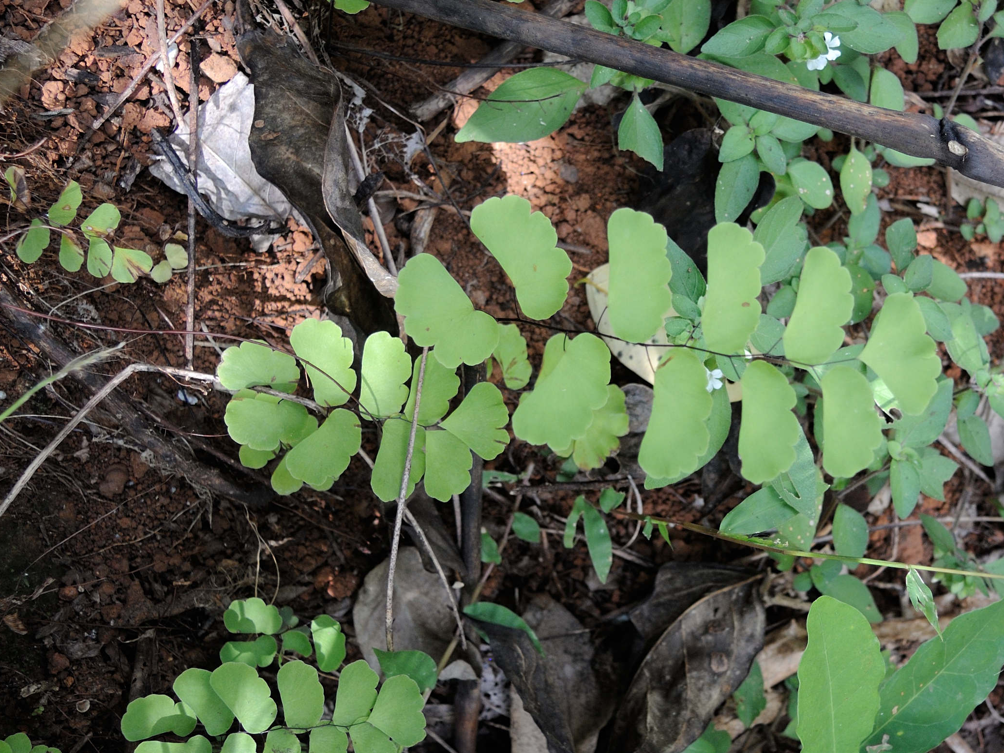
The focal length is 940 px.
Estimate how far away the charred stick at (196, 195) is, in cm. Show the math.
Endpoints: (150, 135), (283, 231)
Actual size ~ 8.2 cm
Size in pixels = sqrt((283 - 150)**2 + (231 - 135)**2) = 164 px
Distance = focal length * actual size / size in pixels = 940 * 8.2 / 164 = 47.0 cm
